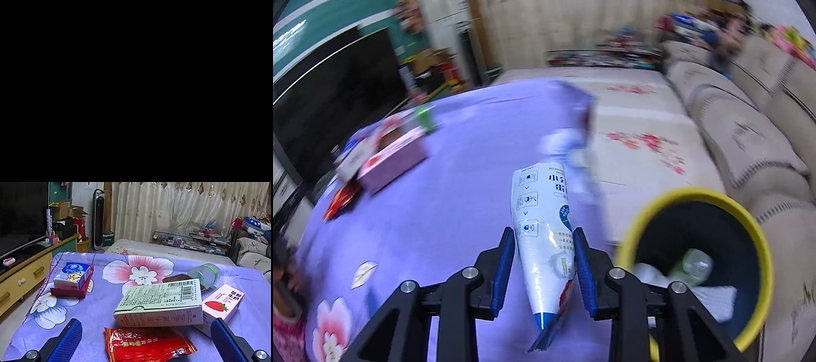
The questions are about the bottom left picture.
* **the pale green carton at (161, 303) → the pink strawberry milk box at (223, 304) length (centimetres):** 10.9
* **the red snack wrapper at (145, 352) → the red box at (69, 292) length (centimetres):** 17.1
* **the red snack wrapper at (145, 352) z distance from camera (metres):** 0.184
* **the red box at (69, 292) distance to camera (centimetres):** 26.6
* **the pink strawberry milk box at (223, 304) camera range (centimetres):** 23.4
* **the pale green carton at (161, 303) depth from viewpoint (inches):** 8.0
